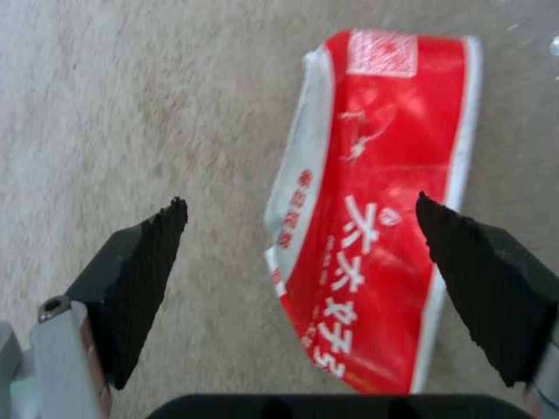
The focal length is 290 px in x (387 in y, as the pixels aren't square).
Q1. Is pixel (524, 100) out past 70 mm from the camera?
A1. Yes

Q2. From the camera, how far is pixel (374, 234) in millimetres?
A2. 157 mm

Q3. Give me the depth of pixel (227, 318). Answer in millimetres.
A3. 215 mm

Q4. Is pixel (230, 259) less than 400 mm away from where the picture was taken?
A4. Yes

Q5. Let me know the depth of pixel (282, 106). Answer in millimetres.
A5. 212 mm

Q6. Where along the depth axis is pixel (255, 244), counting from the camera in millimetres?
A6. 209 mm

Q7. what depth is pixel (301, 153) at
Answer in millimetres.
A7. 142 mm

